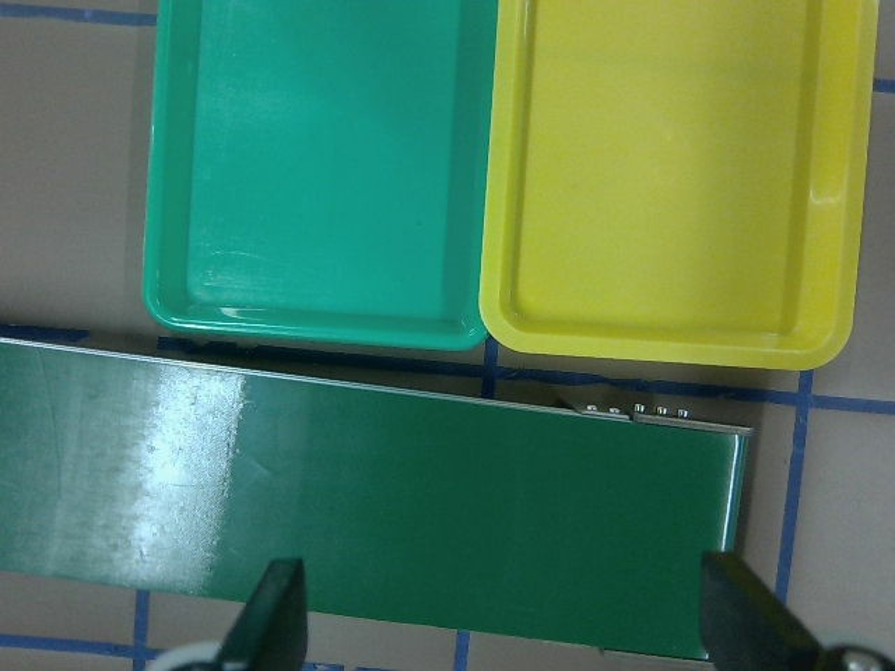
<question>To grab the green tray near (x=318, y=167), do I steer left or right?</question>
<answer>left</answer>
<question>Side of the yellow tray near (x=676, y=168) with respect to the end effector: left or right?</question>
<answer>right</answer>
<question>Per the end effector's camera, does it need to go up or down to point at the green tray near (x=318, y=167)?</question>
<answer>up</answer>
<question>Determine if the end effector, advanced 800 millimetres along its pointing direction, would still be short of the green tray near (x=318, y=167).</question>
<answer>no</answer>
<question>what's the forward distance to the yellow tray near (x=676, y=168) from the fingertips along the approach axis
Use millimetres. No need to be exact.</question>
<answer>~336 millimetres</answer>
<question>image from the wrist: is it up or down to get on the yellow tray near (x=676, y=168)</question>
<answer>up</answer>
